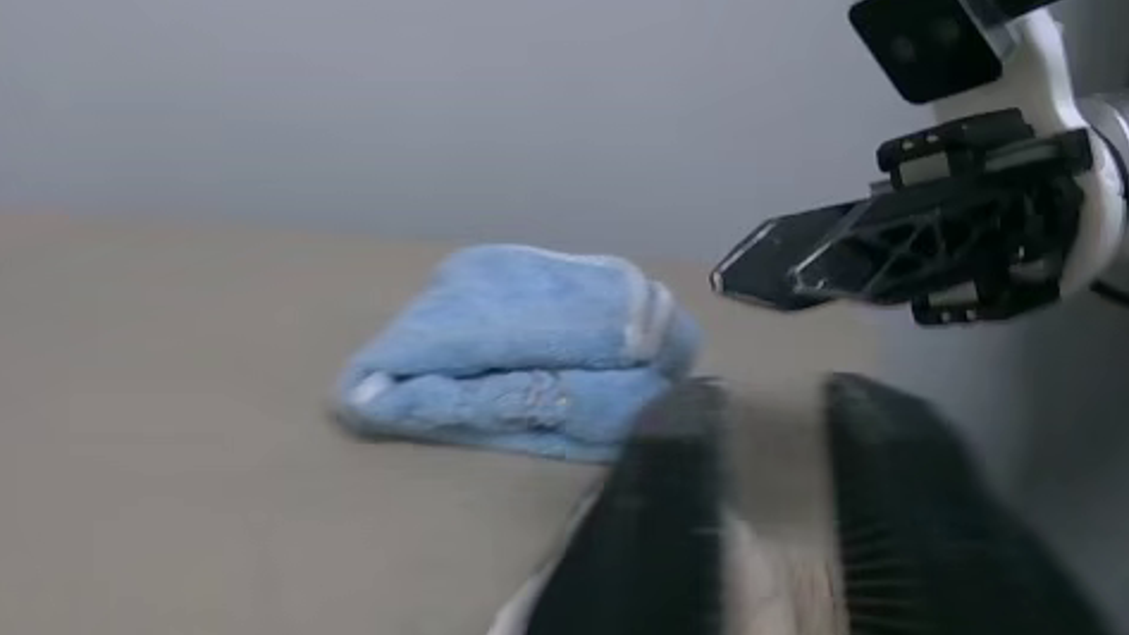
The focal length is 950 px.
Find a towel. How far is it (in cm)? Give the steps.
Position in the image: (528, 352)
Opposite edges: (384, 333), (689, 370)
Apparent size = √((689 − 384)² + (370 − 333)²) = 307 px
Physical size ≈ 15.0 cm
Depth = focal length × physical size ÷ apparent size = 950 × 15.0 ÷ 307 = 46.4 cm
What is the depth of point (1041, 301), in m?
0.31
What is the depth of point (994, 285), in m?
0.30
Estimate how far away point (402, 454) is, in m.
0.42
